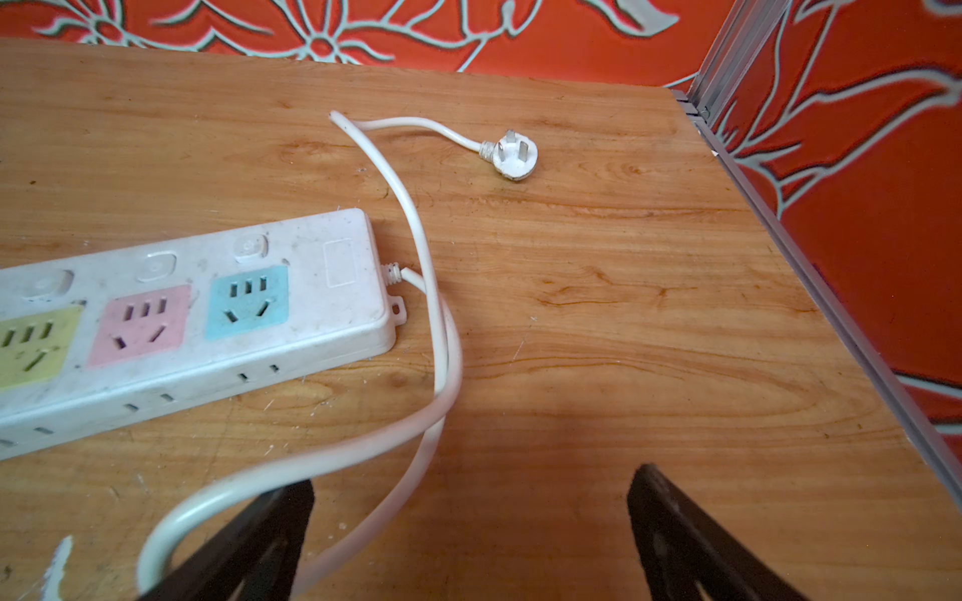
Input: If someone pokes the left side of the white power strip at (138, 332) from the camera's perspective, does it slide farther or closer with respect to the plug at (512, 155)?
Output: closer
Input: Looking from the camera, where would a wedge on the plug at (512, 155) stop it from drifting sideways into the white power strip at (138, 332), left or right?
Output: left
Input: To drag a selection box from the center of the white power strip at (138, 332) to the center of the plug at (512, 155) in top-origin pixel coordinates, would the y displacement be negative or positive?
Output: negative
